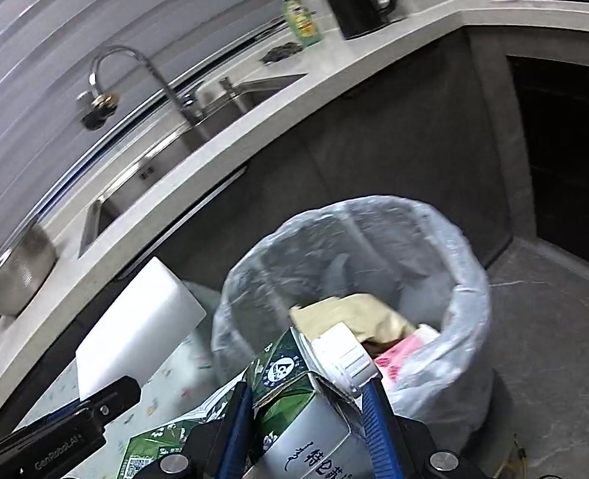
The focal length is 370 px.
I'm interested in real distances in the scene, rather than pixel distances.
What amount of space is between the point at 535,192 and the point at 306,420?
1060 mm

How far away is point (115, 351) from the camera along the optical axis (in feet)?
0.660

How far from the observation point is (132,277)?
1.903ft

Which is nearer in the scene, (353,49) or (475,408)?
(475,408)

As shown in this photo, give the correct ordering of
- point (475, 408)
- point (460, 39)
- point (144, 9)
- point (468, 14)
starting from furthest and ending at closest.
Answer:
1. point (144, 9)
2. point (460, 39)
3. point (468, 14)
4. point (475, 408)

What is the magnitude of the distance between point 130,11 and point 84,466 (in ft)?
3.835

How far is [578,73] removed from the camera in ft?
1.770

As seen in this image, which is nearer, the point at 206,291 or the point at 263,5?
the point at 206,291

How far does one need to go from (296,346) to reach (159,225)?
0.497 metres

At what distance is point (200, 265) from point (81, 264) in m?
0.221

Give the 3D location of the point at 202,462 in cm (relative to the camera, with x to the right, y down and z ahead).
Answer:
(-2.2, 4.9, 7.1)

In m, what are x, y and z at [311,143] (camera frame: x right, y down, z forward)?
(0.029, -0.174, 0.663)

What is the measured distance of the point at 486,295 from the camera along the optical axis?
0.235 meters

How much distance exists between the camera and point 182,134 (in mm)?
997

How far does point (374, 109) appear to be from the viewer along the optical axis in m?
0.697

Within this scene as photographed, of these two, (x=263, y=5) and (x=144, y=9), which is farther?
(x=263, y=5)

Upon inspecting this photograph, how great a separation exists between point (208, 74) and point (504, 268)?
1.124 metres

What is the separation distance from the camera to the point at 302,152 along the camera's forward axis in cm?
66.1

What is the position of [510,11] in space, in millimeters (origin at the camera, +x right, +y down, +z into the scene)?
(424, -493, 562)

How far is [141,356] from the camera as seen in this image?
0.206 meters

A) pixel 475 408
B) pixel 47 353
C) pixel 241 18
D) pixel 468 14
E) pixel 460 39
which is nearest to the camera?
pixel 475 408

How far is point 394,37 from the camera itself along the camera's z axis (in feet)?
2.182

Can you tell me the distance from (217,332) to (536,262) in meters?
1.087
